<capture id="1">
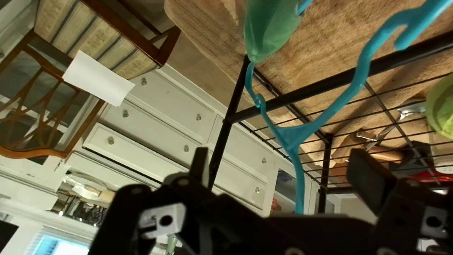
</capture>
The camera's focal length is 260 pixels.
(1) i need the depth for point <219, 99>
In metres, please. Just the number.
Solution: 1.99
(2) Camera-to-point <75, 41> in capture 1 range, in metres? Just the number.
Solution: 1.12
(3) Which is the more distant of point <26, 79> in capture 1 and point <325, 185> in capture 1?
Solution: point <26, 79> in capture 1
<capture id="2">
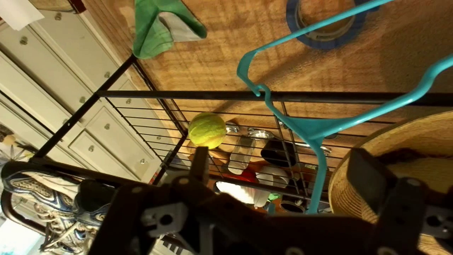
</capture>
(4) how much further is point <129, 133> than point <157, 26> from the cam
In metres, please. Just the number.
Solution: 1.52
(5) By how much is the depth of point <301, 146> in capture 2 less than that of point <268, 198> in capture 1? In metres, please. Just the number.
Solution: 1.44
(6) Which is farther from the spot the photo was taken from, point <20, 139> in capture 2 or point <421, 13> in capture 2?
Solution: point <20, 139> in capture 2
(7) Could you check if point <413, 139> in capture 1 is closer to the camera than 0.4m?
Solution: No
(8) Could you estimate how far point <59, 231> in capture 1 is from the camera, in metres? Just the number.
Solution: 1.57
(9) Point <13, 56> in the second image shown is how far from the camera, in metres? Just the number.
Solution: 1.39
